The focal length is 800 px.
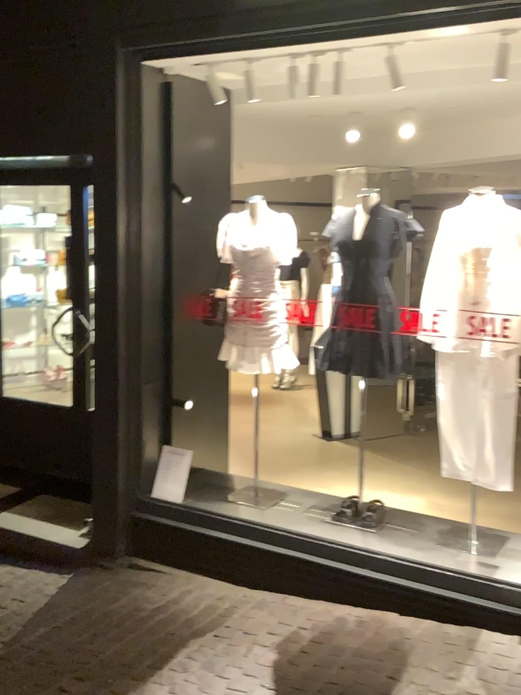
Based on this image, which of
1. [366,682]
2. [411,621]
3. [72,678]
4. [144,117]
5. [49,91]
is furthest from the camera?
[49,91]

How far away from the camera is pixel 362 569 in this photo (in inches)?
154

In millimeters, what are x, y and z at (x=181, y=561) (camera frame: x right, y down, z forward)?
(-430, 1166, 4467)

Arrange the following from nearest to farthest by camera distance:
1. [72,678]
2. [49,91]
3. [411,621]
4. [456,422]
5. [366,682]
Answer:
1. [366,682]
2. [72,678]
3. [411,621]
4. [456,422]
5. [49,91]

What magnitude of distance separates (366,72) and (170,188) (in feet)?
4.33

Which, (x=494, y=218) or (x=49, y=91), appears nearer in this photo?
(x=494, y=218)

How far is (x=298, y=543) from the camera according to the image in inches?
163

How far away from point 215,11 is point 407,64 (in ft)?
3.31

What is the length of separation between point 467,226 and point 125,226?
1.84 meters

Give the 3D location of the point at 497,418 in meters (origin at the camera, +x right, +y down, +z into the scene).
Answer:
(1.15, 0.34, 3.90)

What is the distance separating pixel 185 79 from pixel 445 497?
2847 mm

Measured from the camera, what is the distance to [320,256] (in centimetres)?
417

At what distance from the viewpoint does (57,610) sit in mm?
3974

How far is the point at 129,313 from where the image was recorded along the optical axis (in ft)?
14.6

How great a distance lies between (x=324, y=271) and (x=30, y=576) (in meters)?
2.25

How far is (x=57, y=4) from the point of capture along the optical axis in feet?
14.7

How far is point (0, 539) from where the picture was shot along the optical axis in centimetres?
481

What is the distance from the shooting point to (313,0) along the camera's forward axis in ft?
11.9

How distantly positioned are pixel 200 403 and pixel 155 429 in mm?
352

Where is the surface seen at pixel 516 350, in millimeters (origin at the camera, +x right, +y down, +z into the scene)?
(1235, 16, 3859)

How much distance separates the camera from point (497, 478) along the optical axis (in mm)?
3982

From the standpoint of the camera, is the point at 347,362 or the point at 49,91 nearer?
the point at 347,362

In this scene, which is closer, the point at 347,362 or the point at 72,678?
the point at 72,678
